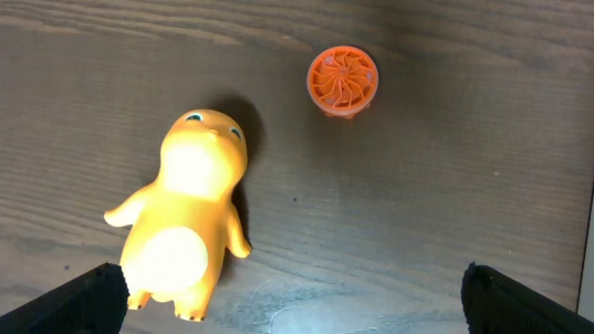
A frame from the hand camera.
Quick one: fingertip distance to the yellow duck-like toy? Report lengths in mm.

From the end effector fingertips to the yellow duck-like toy it is 151 mm.

